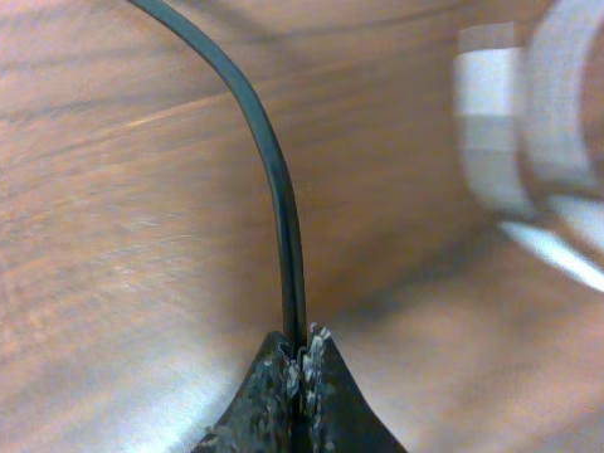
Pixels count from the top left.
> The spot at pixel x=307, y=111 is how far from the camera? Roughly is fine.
about 10 cm
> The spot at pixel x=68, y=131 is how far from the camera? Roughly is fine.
about 11 cm
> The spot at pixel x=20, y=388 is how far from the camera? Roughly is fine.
about 11 cm
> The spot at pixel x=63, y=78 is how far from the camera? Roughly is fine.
about 11 cm
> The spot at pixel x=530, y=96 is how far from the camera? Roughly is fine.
about 10 cm
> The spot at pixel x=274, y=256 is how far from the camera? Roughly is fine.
about 11 cm
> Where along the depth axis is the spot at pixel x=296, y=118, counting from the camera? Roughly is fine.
about 10 cm
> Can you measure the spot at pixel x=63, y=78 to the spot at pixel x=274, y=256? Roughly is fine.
about 7 cm
